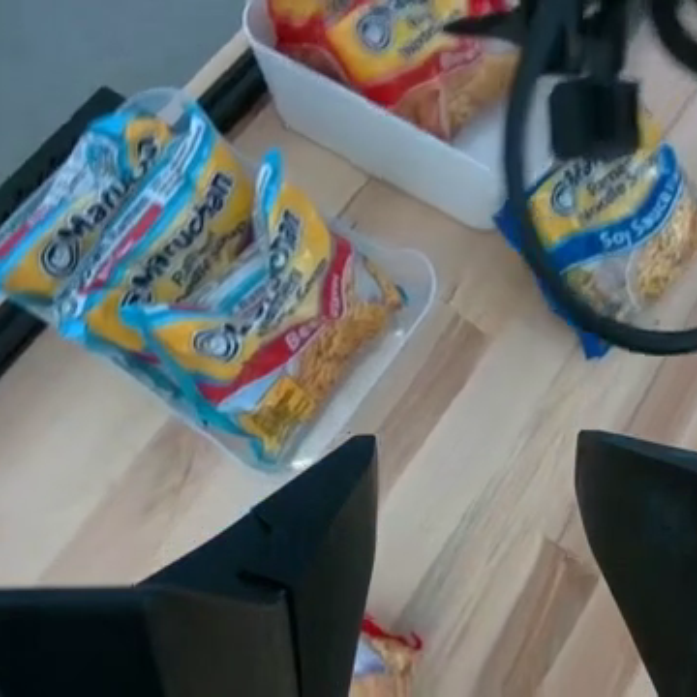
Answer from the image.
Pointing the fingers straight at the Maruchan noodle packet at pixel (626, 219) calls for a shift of 11.5 centimetres to the right and 0.3 centimetres up.
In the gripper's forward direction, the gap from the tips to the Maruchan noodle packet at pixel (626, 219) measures 28.7 centimetres.
